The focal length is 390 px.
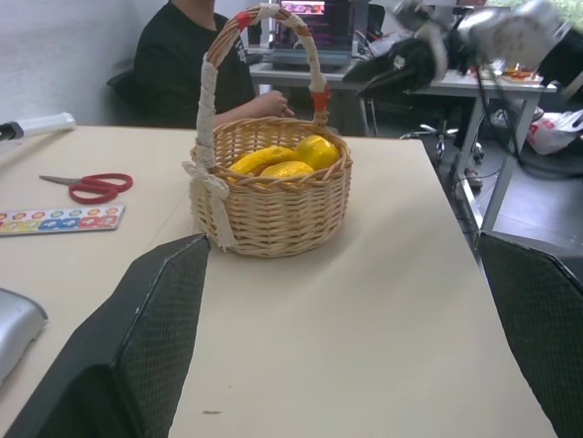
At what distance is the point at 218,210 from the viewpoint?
0.389 m

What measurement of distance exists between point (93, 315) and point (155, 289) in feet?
0.035

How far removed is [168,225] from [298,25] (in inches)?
11.97

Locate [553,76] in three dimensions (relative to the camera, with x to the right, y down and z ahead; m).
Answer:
(0.284, -0.154, 0.410)

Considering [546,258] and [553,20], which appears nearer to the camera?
[546,258]

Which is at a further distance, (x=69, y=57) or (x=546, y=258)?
(x=69, y=57)

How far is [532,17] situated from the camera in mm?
394

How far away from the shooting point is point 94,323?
0.208 ft

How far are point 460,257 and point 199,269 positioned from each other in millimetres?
432

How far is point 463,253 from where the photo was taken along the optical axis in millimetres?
467

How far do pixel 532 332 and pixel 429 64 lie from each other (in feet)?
1.367

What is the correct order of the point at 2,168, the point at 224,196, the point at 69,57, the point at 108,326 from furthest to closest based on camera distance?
the point at 69,57
the point at 2,168
the point at 224,196
the point at 108,326

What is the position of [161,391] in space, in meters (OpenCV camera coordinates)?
(-0.023, 0.030, 0.068)

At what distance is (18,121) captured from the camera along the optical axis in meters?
0.772

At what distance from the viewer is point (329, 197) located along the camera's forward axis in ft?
1.402

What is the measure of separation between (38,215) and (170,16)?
64.6 centimetres

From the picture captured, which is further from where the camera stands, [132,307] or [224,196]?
[224,196]

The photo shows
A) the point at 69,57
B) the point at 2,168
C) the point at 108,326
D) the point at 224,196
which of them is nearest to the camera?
the point at 108,326

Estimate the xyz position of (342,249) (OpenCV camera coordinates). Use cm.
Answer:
(6.1, 3.6, 46.4)

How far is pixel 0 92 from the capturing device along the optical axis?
2.558ft

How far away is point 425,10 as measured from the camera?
1.413 feet

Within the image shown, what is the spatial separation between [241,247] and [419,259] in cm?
20.7

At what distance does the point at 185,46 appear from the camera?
95.6 centimetres
